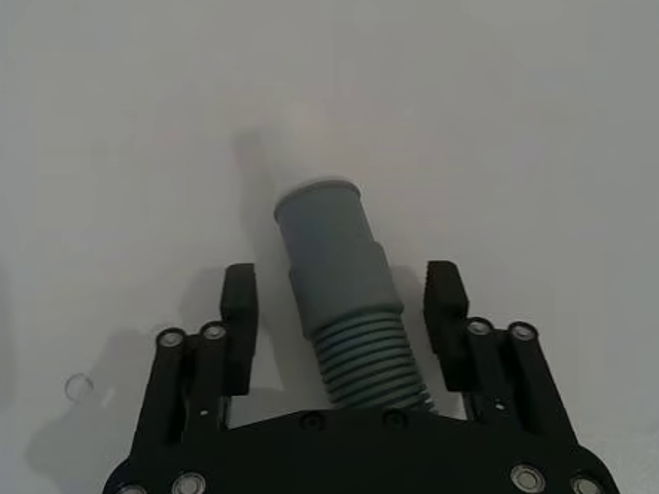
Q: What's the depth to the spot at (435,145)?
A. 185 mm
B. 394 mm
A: A.
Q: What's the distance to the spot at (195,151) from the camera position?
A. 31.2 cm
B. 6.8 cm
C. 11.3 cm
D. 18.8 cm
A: D.
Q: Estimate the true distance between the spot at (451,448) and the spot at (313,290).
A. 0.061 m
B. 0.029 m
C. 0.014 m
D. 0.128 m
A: A.
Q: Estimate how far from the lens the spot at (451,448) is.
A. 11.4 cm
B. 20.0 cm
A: A.
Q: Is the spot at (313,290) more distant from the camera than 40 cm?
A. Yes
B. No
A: B.
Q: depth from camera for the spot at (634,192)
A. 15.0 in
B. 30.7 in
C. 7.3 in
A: C.
